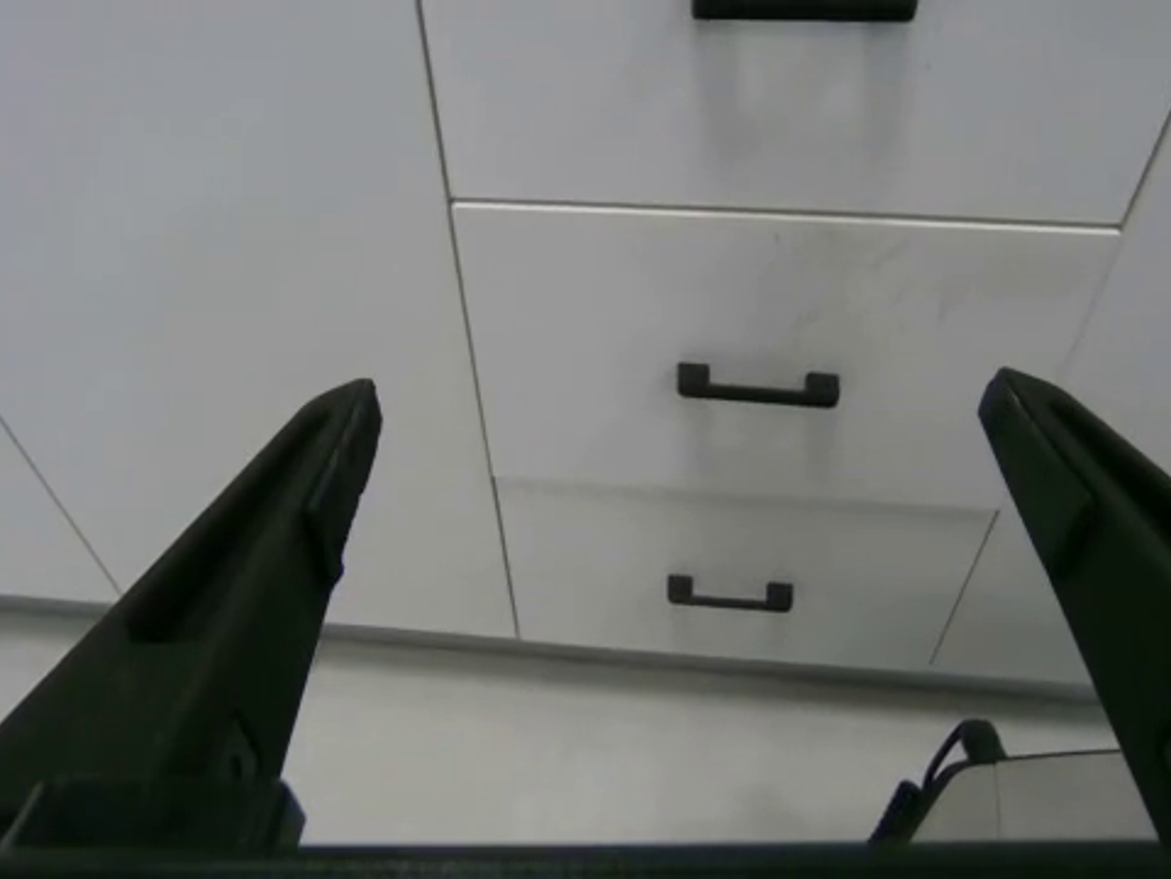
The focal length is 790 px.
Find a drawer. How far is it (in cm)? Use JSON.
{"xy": [981, 111], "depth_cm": 38.9}
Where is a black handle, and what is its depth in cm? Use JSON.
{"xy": [676, 584], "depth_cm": 64.9}
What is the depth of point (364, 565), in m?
0.681
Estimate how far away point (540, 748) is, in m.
0.762
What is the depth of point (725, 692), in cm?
79.8
